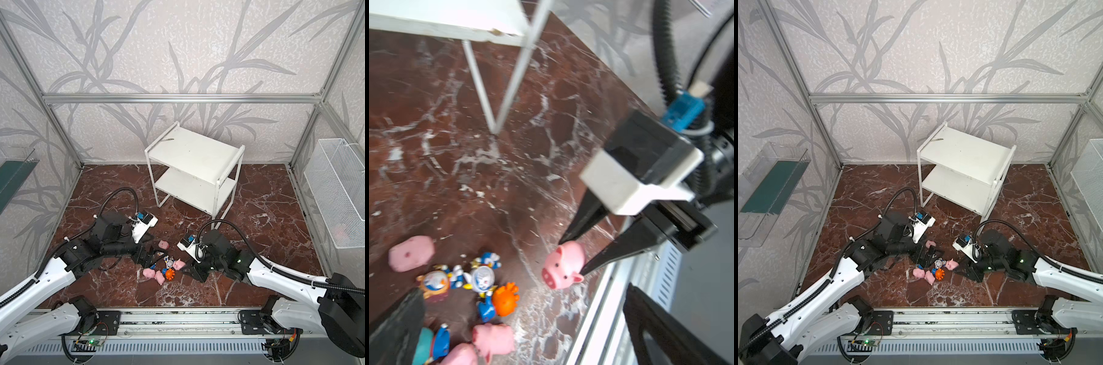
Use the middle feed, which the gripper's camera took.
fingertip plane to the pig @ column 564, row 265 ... 2.5 in
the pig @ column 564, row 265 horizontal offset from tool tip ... 1.4 in right
